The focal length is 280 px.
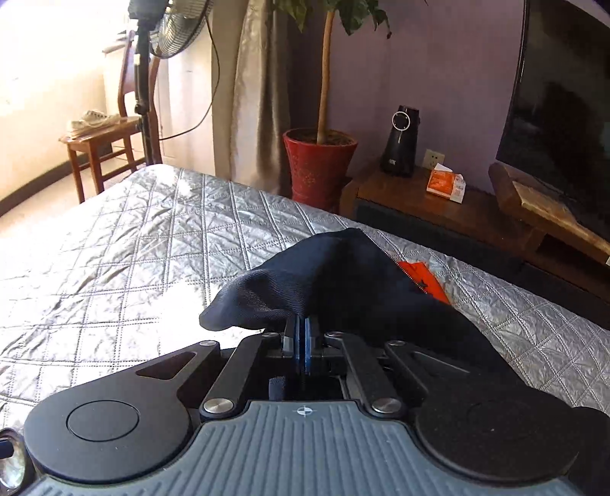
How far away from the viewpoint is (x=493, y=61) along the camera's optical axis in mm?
704

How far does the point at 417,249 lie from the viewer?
0.383 m

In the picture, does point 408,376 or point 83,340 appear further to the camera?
point 83,340

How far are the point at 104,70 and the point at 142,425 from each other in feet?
7.997

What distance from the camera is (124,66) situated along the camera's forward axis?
3.433 feet

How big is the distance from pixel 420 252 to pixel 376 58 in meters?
0.970

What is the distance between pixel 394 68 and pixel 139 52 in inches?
37.20

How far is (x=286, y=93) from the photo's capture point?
0.964 meters

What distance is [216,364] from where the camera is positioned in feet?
0.263

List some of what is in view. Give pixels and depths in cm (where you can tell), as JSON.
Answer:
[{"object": "dark television", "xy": [564, 115]}, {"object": "low wooden cabinet", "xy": [439, 206], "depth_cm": 79.5}, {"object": "quilted silver bedcover", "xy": [134, 237], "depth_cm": 36.1}, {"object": "orange tag", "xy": [423, 281]}, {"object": "red pot", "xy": [318, 164], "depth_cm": 86.6}, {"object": "dark navy garment", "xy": [343, 282]}]

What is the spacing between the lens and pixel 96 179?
92.2cm

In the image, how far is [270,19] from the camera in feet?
2.434

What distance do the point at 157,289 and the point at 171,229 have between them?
0.395ft

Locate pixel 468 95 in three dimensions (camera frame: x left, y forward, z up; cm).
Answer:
(-62.7, 83.8, 61.7)

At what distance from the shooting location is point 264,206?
44.3 cm

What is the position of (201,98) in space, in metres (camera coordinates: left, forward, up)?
(0.391, 0.910, 0.597)

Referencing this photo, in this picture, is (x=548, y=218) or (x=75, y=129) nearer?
(x=548, y=218)

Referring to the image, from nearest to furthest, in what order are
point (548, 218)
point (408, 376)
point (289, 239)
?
point (408, 376) → point (289, 239) → point (548, 218)
